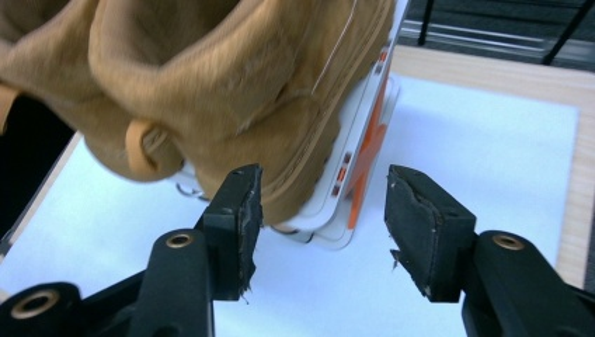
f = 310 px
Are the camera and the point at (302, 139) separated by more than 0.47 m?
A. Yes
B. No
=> B.
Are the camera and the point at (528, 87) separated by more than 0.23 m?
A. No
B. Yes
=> B.
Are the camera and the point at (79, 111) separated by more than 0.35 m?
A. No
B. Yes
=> A.
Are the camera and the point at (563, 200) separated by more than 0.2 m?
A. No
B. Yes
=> B.
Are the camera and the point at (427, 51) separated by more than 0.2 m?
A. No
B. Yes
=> B.
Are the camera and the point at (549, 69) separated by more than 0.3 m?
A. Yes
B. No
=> A.
